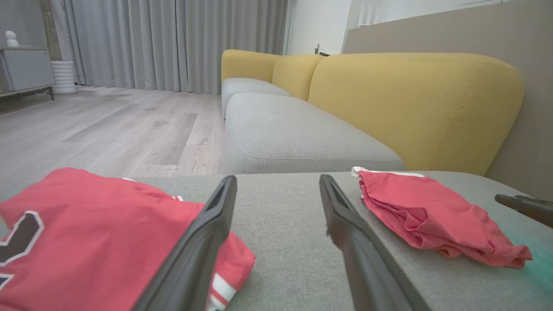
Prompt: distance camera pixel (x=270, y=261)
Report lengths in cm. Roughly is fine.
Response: 20 centimetres

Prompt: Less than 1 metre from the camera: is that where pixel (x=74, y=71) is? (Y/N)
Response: N

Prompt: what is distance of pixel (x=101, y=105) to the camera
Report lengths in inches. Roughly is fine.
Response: 80 inches

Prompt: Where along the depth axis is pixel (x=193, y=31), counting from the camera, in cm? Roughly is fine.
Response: 297 centimetres

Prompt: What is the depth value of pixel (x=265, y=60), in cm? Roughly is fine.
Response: 254 centimetres

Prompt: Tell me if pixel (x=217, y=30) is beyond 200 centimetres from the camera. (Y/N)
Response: Y

